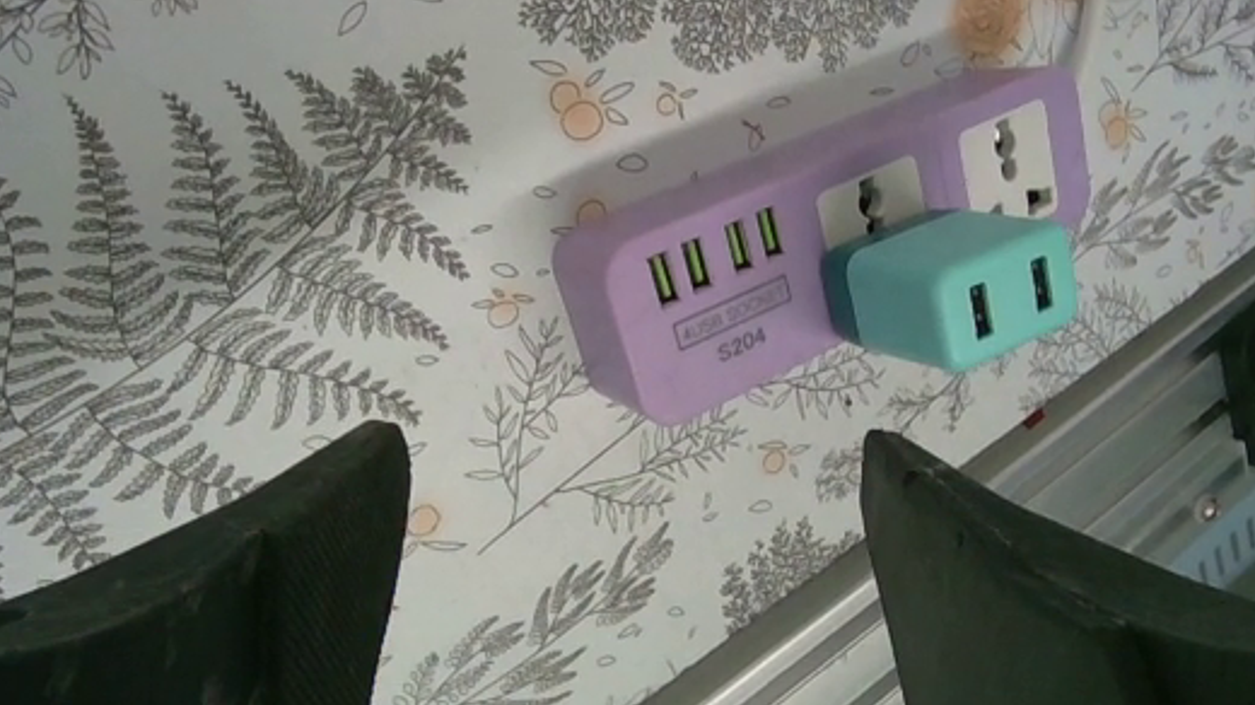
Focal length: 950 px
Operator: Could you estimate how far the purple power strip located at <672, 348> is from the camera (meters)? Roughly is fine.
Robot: 0.23 meters
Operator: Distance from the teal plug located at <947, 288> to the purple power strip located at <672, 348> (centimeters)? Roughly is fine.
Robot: 6 centimeters
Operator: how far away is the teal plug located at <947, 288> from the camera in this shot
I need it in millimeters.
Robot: 203 millimeters
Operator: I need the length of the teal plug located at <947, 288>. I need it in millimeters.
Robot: 57 millimeters
